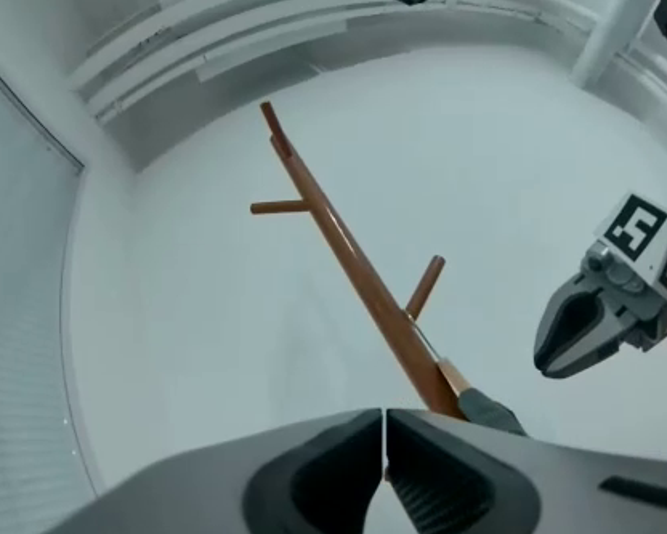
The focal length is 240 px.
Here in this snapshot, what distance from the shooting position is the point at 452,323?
1.720 feet

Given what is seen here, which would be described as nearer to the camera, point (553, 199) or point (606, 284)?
point (606, 284)

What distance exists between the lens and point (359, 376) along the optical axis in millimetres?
530

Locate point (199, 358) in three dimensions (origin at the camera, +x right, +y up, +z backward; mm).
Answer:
(-369, -237, -607)

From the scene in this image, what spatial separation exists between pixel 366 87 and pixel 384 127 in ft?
1.01

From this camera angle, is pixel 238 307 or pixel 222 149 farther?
pixel 222 149

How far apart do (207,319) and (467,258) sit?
2.390ft

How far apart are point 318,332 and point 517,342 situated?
49.7 centimetres

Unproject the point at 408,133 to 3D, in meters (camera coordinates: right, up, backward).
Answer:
(0.248, 0.482, -0.786)

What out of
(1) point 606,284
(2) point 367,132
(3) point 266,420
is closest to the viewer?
(1) point 606,284

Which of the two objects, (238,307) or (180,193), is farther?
(180,193)

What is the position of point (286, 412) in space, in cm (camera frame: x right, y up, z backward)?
(-12.4, -34.3, -52.3)

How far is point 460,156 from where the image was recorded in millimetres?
716

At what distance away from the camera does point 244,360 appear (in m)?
0.59

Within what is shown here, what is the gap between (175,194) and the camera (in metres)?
0.87

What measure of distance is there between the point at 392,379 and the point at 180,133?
4.572 feet

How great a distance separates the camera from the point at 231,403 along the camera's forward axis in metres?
0.55

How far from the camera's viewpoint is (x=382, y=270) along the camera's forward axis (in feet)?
1.99

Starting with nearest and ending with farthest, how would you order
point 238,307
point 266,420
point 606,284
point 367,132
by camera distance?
point 606,284 < point 266,420 < point 238,307 < point 367,132

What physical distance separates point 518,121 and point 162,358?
5.055 ft

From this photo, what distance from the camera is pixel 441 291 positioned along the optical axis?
0.56m

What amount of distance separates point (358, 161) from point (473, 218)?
1.335 feet

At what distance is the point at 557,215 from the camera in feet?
1.84
